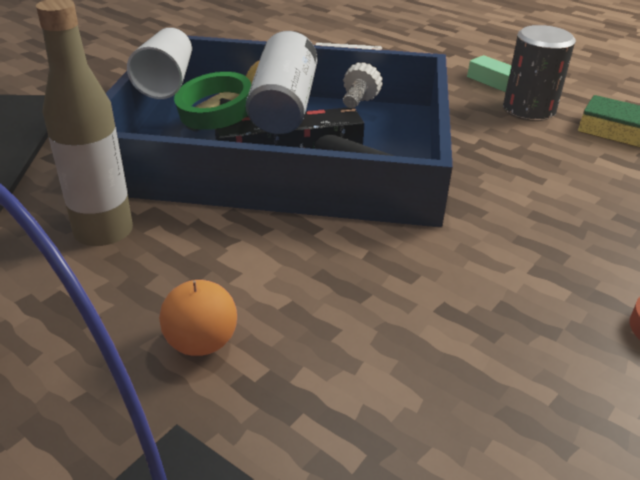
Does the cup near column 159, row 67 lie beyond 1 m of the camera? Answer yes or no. No
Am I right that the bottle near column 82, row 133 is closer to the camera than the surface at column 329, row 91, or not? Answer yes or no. Yes
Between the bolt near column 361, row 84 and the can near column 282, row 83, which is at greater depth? The bolt
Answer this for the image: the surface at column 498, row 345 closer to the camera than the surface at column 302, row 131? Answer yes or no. Yes
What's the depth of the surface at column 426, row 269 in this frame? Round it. 0.65 m
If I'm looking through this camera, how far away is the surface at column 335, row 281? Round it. 0.63 m
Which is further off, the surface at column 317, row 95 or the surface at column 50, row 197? The surface at column 317, row 95
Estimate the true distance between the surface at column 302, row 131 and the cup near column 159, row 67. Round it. 0.22 m
